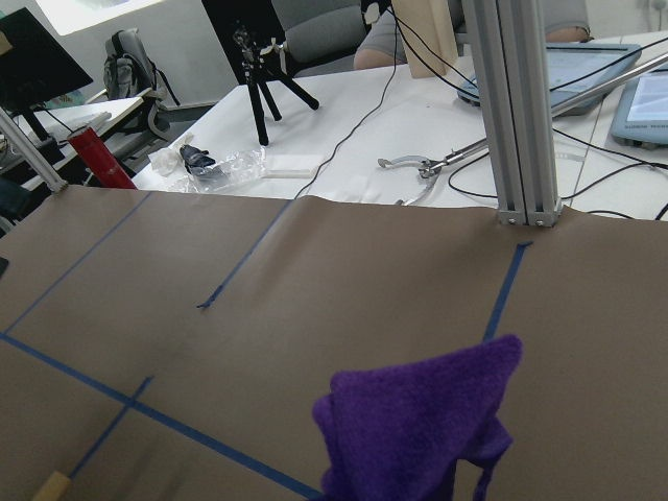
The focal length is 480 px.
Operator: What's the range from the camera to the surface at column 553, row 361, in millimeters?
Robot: 457
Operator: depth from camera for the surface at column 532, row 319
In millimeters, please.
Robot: 498
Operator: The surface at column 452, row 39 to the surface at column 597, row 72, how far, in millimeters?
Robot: 392
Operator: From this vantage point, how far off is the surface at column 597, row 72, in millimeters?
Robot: 918
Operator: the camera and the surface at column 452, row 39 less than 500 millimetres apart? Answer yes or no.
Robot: No.
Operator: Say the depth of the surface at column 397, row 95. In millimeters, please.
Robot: 1214
